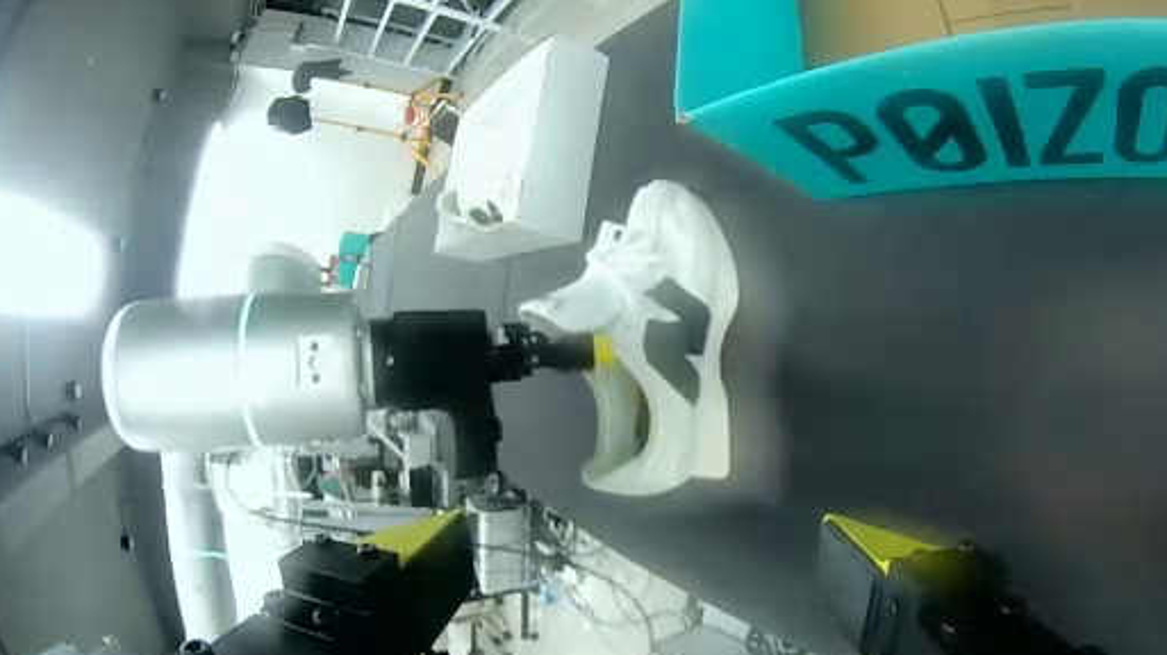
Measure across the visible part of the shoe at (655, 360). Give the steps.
Physical size ≈ 24.1 cm
Opposite edges: (604, 223), (699, 477)
Size in the image = √((699 - 604)² + (477 - 223)²) = 271 px
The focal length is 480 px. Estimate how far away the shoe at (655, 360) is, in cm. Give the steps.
Distance from the camera = focal length × physical size / size in the image = 480 × 24.1 / 271 = 42.7 cm
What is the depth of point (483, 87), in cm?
362.8
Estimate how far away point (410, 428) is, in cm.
345.1
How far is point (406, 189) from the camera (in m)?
4.407
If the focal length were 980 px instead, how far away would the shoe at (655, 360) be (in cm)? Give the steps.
Distance from the camera = focal length × physical size / size in the image = 980 × 24.1 / 271 = 87.2 cm
